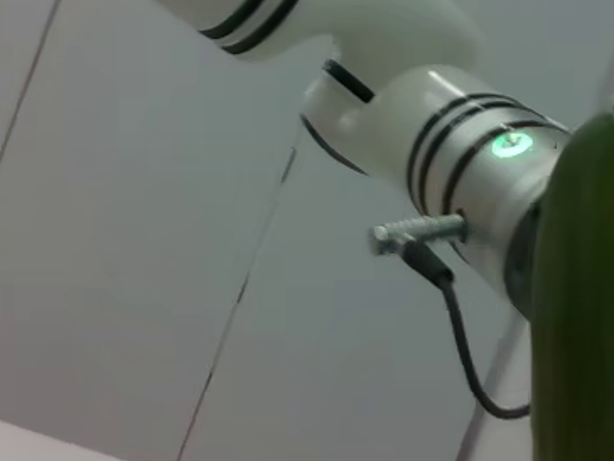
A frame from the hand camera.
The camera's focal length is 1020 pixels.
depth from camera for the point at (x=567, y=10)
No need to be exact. about 111 centimeters
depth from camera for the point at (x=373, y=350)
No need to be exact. about 120 centimeters
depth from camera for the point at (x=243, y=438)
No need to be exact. about 121 centimeters
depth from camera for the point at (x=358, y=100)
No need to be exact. about 47 centimeters
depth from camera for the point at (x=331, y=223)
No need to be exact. about 116 centimeters
